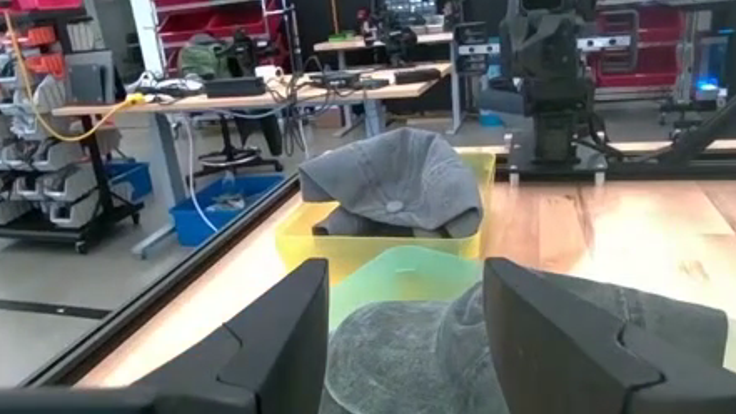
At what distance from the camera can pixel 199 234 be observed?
3.297 meters

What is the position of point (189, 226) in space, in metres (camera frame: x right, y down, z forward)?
(-1.096, 0.116, 3.299)

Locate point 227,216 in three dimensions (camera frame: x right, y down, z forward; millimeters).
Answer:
(-862, 55, 3313)

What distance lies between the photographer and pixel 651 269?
1.671 feet

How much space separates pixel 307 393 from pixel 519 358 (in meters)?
0.034

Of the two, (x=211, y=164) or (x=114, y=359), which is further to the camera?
(x=211, y=164)

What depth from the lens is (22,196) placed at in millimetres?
3250

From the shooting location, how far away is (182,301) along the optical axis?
0.532 meters

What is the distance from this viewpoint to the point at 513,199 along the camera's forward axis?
2.326ft

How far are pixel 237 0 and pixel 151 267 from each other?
2.860 meters

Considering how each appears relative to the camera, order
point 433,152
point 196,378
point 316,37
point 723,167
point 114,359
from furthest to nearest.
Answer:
1. point 316,37
2. point 723,167
3. point 433,152
4. point 114,359
5. point 196,378

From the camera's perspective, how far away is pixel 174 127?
3.414m

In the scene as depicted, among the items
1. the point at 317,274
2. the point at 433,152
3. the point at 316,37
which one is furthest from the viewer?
the point at 316,37

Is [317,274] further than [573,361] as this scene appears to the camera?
Yes

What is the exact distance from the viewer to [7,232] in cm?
333.3

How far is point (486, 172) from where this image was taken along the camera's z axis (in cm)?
71.9

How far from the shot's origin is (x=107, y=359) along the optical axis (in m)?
0.450

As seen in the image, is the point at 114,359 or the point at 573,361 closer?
the point at 573,361

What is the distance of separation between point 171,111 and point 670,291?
2530 millimetres

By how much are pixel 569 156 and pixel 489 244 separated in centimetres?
24.8

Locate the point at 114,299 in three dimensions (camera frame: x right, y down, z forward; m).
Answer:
(-1.257, 0.458, 2.658)

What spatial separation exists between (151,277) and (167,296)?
2534 millimetres

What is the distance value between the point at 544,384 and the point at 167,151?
11.480 feet
